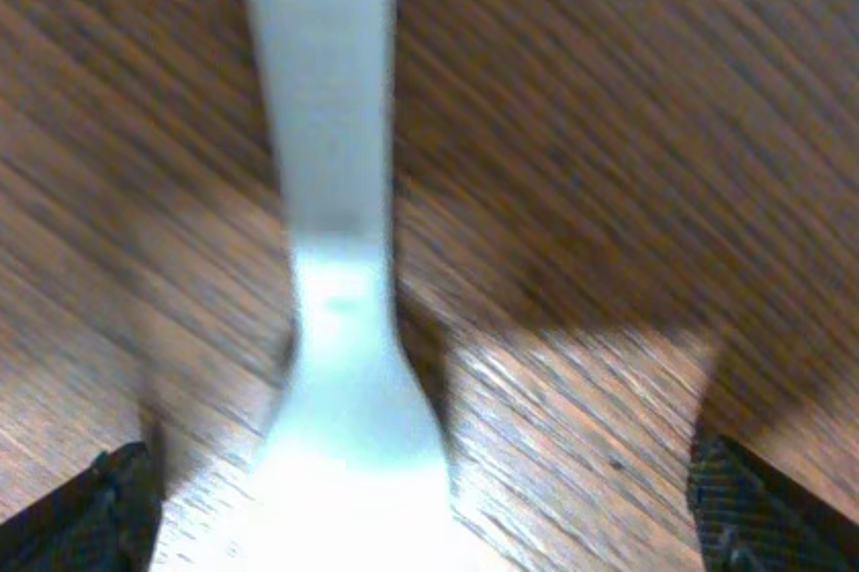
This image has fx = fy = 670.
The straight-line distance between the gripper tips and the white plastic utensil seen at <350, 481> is 0.8 centimetres.
